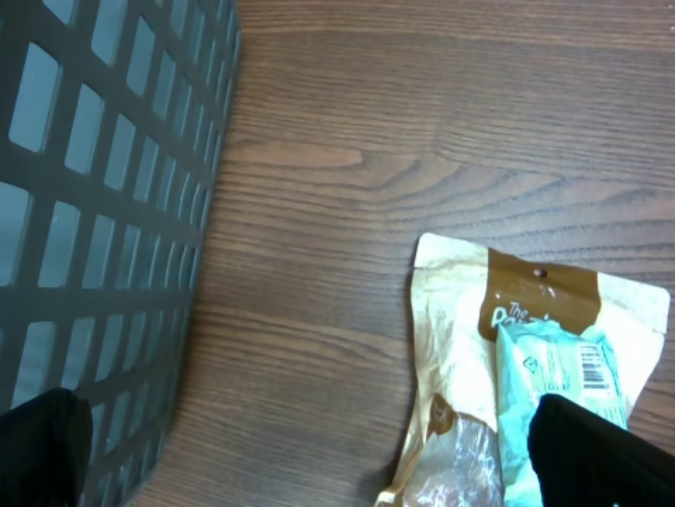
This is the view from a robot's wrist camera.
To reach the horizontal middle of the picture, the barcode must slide left.
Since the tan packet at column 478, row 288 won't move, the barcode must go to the left in the image to meet it.
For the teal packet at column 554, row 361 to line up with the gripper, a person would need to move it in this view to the left.
